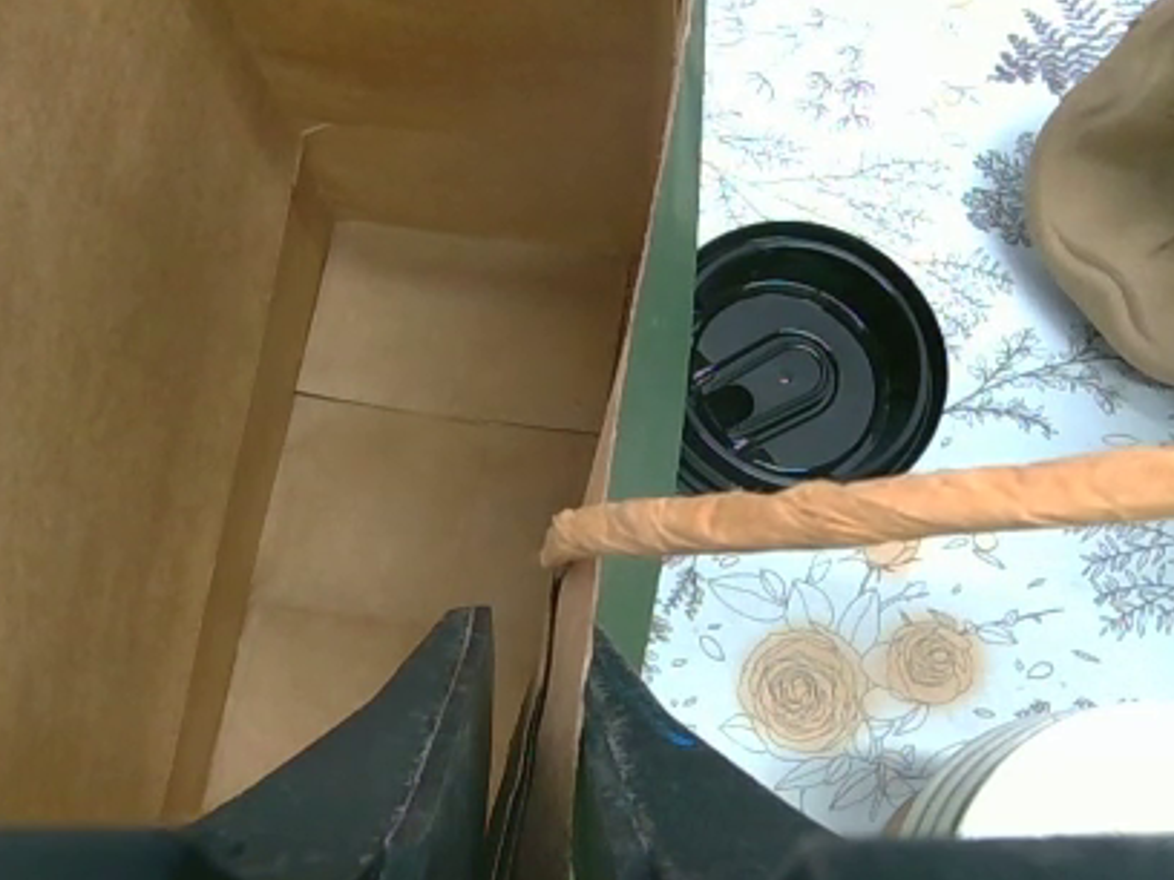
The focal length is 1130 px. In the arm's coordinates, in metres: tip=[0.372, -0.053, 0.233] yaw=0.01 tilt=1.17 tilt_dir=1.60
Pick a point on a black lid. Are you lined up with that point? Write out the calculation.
Black lid: pixel (818, 381)
Where the gripper would land if lowered straight down: (566, 761)
Error right in the picture ≈ 0.078 m
Error up in the picture ≈ 0.113 m
Picture right, in the arm's axes = (cos(yaw), sin(yaw)) = (cos(0.01), sin(0.01)) = (1.000, 0.010)
Picture up, in the arm's axes = (-sin(yaw), cos(yaw)) = (-0.010, 1.000)
Move = error right × picture right + error up × picture up = 0.078 × (1.000, 0.010) + 0.113 × (-0.010, 1.000) = (0.077, 0.114) m
Goal = tip + move = (0.372, -0.053) + (0.077, 0.114) = (0.449, 0.061) m
Length of the move = √(0.077² + 0.114²) = 0.138 m
Lined up (within 0.02 m)? 0.138 ≥ 0.02, so no
